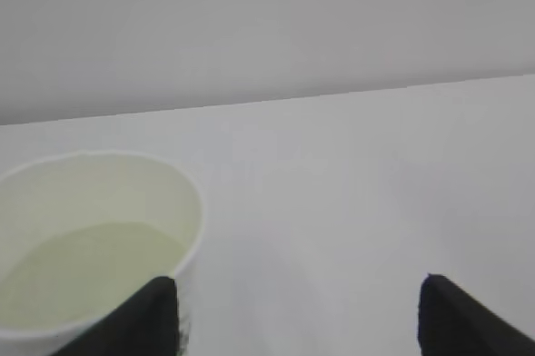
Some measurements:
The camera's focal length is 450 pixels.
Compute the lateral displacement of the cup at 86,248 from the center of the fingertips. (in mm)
left: 90 mm
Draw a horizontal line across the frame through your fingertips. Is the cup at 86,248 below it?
no
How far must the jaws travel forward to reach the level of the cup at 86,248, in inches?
2.7 in
